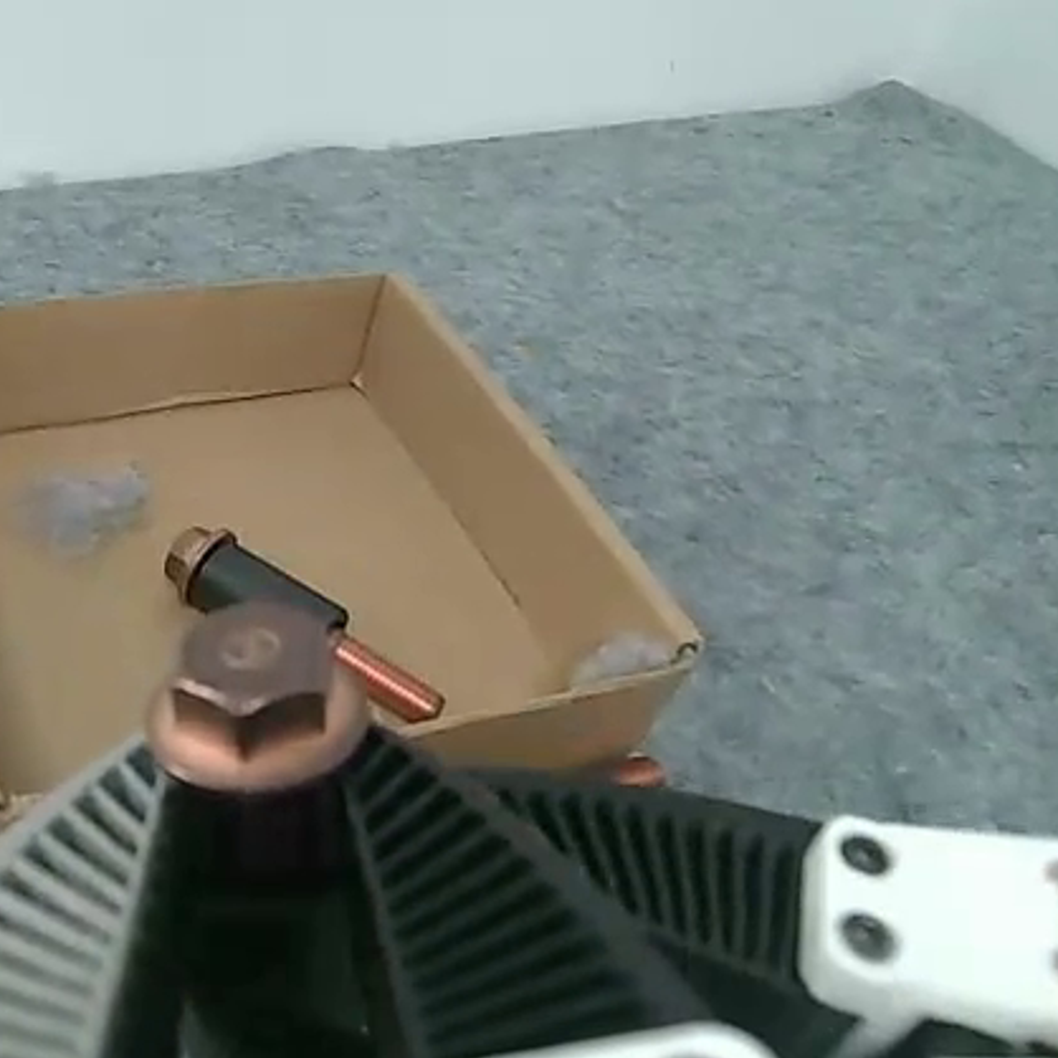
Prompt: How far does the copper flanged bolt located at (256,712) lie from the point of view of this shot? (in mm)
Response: Approximately 98 mm

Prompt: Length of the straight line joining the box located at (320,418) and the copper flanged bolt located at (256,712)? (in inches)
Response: Approximately 9.7 in

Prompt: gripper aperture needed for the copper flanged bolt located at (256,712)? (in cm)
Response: Approximately 1.7 cm

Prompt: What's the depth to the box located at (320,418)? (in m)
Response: Approximately 0.336 m

